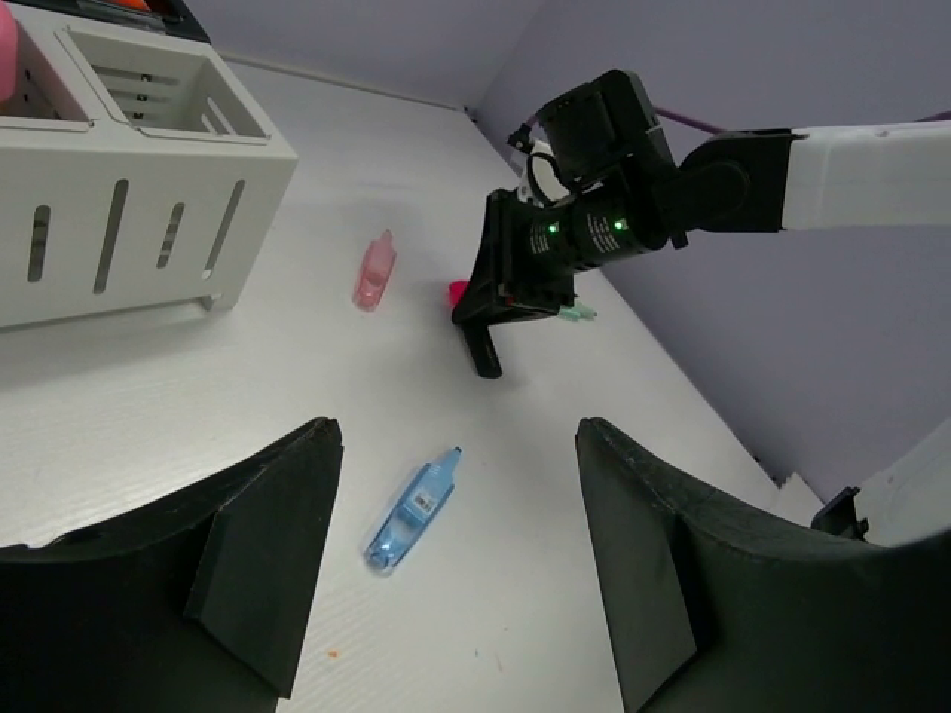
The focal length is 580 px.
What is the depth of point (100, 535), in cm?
7.5
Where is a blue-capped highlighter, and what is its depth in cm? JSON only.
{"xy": [424, 498], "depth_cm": 37.8}
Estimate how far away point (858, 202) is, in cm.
33.3
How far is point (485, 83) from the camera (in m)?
0.911
